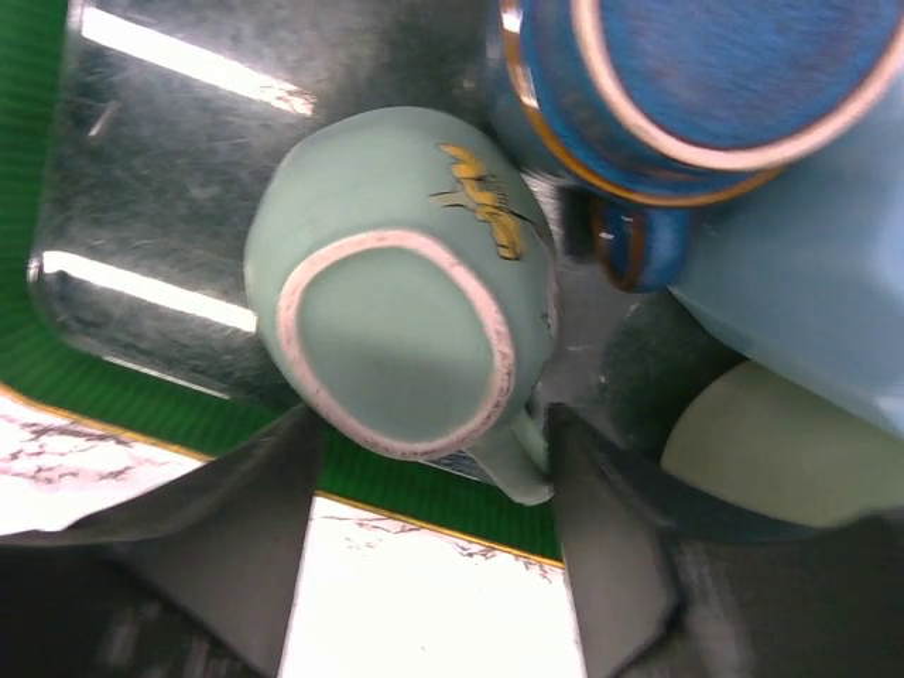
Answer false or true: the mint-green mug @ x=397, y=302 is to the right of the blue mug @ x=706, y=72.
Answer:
False.
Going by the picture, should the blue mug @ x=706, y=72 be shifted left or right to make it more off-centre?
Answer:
Right.
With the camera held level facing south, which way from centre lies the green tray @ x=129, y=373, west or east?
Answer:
East.
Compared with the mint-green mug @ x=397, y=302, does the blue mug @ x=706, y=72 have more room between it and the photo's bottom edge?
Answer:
Yes.
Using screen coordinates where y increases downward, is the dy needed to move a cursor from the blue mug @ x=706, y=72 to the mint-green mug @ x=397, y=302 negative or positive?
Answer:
Positive.
